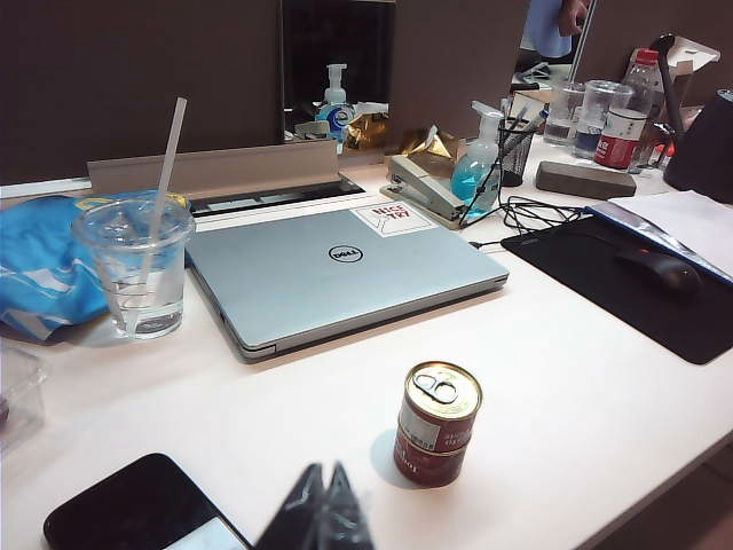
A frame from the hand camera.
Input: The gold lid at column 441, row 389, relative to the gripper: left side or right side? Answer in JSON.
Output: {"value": "right"}
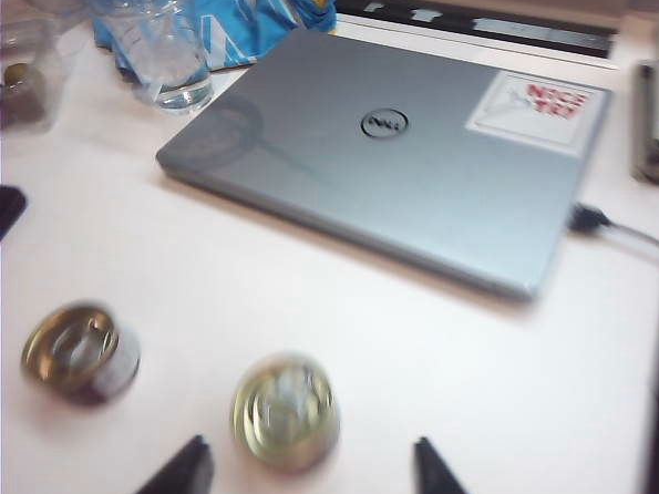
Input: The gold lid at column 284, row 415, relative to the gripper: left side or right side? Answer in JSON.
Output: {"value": "left"}
